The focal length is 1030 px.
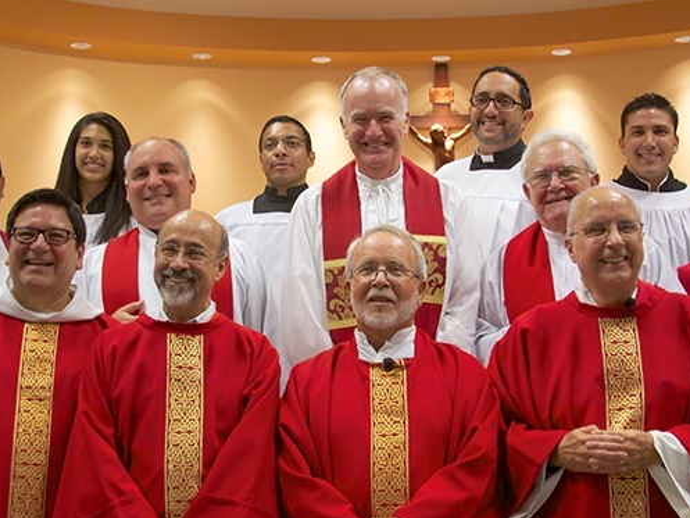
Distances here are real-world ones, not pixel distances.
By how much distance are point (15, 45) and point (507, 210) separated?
20.0 feet

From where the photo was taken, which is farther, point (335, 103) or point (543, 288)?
point (335, 103)

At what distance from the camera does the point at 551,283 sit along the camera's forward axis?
4.38 meters

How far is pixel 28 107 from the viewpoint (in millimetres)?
9775

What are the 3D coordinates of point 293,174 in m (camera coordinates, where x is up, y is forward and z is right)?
(0.50, 6.02, -0.30)

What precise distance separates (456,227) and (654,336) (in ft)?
3.88

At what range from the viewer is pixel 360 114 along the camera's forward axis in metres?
4.42

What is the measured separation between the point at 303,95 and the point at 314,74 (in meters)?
0.25

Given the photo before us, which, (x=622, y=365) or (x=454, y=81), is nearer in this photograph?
(x=622, y=365)

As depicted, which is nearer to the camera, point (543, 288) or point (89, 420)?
point (89, 420)

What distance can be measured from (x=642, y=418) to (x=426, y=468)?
774mm

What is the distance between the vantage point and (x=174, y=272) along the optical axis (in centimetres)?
371

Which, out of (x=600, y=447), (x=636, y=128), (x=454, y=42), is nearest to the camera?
(x=600, y=447)

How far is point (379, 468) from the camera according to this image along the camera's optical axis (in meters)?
3.56

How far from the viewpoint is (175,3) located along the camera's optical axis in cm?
977

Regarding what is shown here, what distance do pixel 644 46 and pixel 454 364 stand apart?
7.33 meters

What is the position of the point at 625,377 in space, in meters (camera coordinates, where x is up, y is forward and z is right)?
(-0.42, 3.64, 0.99)

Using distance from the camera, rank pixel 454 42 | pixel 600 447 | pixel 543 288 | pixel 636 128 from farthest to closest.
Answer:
1. pixel 454 42
2. pixel 636 128
3. pixel 543 288
4. pixel 600 447

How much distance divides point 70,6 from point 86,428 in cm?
696

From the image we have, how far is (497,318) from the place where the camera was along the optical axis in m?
4.51

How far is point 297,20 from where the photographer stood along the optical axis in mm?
10142

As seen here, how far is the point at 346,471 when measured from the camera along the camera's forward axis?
3570 millimetres

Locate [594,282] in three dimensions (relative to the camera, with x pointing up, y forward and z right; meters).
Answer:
(-0.09, 3.72, 0.91)
